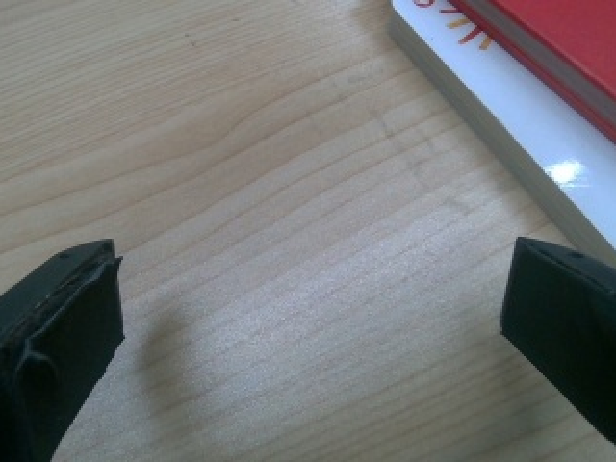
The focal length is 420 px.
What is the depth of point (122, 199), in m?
0.130
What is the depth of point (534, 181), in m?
0.113
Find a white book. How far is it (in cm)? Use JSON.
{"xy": [603, 201], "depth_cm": 10.3}
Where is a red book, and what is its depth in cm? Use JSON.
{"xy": [593, 45], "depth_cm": 10.9}
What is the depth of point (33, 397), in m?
0.061
